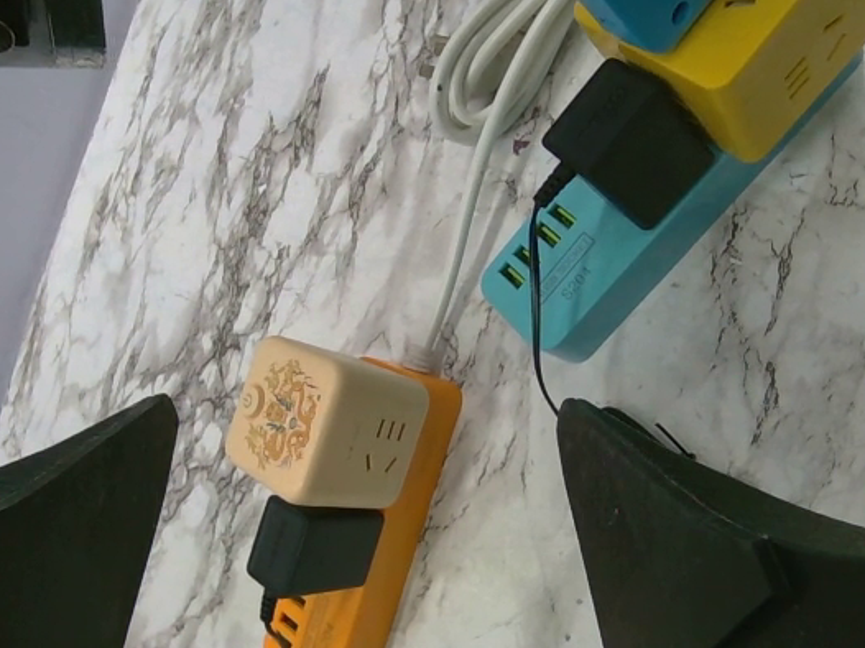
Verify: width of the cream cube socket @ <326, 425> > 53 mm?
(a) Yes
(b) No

a

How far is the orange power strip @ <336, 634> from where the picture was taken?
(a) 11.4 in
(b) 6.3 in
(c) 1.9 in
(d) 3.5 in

a

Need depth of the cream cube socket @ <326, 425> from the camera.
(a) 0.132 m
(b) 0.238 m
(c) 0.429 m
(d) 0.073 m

b

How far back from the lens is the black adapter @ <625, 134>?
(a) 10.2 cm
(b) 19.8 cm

b

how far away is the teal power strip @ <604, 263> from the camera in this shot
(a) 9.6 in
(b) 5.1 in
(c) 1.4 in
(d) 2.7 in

a

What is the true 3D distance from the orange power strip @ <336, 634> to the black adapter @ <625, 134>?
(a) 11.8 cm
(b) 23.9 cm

b

